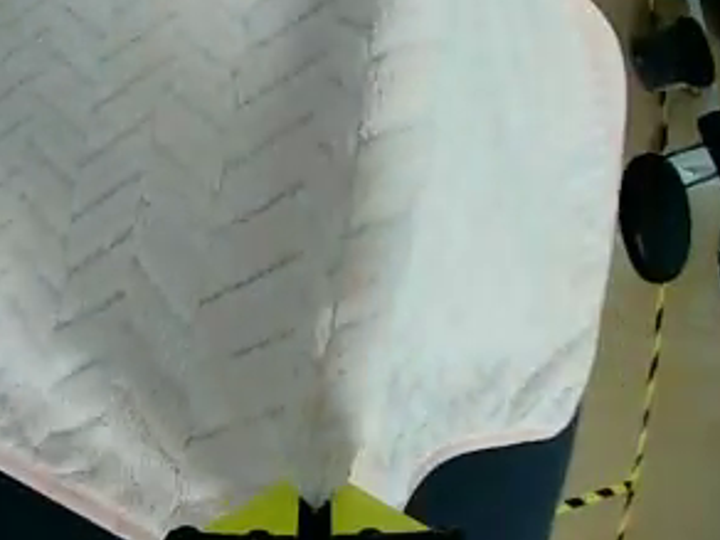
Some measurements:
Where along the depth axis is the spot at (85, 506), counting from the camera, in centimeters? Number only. 17.3
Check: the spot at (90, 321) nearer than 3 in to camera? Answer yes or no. No
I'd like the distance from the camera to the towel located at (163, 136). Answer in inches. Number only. 7.3
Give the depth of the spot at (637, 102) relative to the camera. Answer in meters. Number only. 1.588
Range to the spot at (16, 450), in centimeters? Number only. 16.4
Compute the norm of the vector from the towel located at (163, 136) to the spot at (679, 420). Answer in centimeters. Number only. 215.9
